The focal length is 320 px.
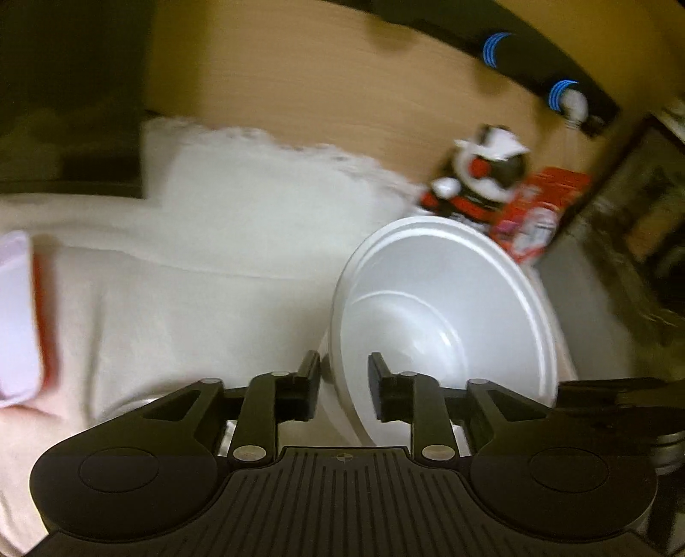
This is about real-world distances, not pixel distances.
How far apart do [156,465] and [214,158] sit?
38.6cm

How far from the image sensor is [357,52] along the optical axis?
1.020ft

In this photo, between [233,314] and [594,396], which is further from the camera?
[233,314]

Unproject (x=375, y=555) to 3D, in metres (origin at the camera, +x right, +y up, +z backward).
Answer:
(0.005, -0.042, -0.036)

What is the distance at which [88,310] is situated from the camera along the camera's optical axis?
253 millimetres

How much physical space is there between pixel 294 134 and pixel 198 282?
22.9 centimetres

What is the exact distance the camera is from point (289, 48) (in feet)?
0.986

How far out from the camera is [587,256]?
446mm

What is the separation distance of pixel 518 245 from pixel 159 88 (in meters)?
0.524

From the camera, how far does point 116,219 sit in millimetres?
312

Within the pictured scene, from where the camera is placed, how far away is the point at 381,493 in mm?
49

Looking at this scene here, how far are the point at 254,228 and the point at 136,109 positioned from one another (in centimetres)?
20.7

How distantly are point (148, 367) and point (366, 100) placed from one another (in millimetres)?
406

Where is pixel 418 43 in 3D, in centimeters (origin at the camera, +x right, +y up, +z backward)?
(9.2, 28.6, -30.2)

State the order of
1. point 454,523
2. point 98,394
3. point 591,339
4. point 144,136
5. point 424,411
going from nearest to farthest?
1. point 454,523
2. point 424,411
3. point 98,394
4. point 144,136
5. point 591,339

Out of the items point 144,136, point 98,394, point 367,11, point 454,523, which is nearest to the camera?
point 454,523

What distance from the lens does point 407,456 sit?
60mm

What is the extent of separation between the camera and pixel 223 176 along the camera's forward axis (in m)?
0.367

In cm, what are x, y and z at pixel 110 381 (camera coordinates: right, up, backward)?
(-23.2, -10.0, -24.8)

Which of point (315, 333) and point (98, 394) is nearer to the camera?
point (98, 394)

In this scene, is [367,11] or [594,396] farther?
[367,11]

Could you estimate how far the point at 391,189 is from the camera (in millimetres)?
466

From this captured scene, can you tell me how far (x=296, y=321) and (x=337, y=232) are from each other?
0.138 m
